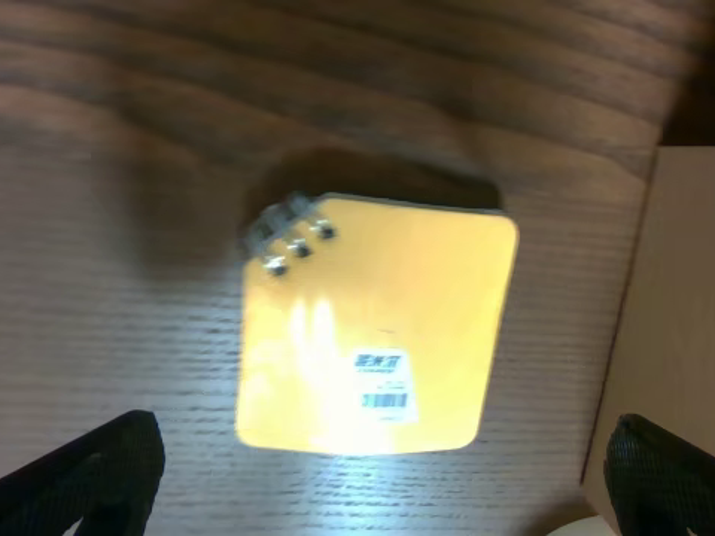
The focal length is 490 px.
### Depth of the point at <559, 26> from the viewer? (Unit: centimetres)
14.3 centimetres

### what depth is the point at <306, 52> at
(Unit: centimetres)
13.6 centimetres

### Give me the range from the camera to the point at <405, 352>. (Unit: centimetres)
14.6 centimetres

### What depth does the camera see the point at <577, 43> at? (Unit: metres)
0.145 metres

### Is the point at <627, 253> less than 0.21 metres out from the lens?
Yes

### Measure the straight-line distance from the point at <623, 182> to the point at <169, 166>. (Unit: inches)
5.7 inches

